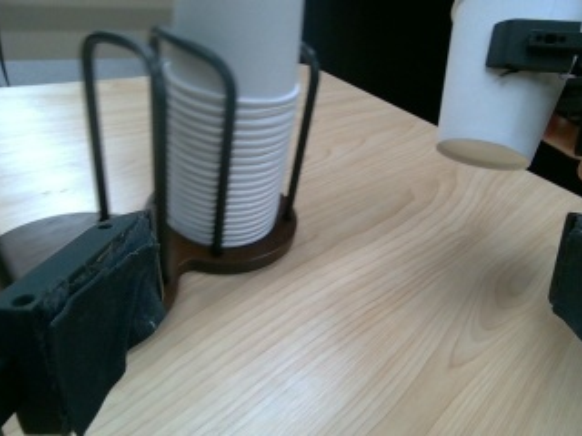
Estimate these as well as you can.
What's the depth to the spot at pixel (317, 384)?
A) 28.9 centimeters
B) 9.7 centimeters
C) 14.0 centimeters
D) 20.1 centimeters
Answer: D)
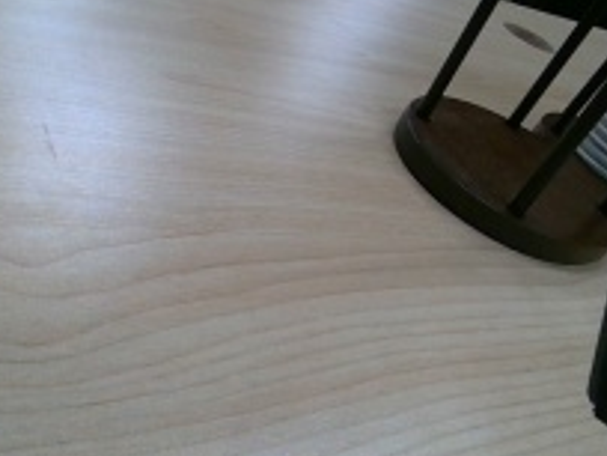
What's the depth to the spot at pixel (343, 144)?
A) 28.2 centimeters
B) 15.6 centimeters
Answer: A)
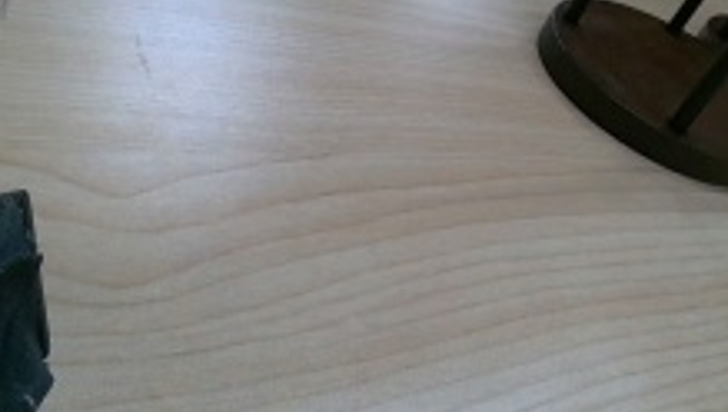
What's the depth to the spot at pixel (669, 330)?
A) 70.0 centimeters
B) 19.4 centimeters
C) 29.8 centimeters
D) 45.6 centimeters
Answer: B)
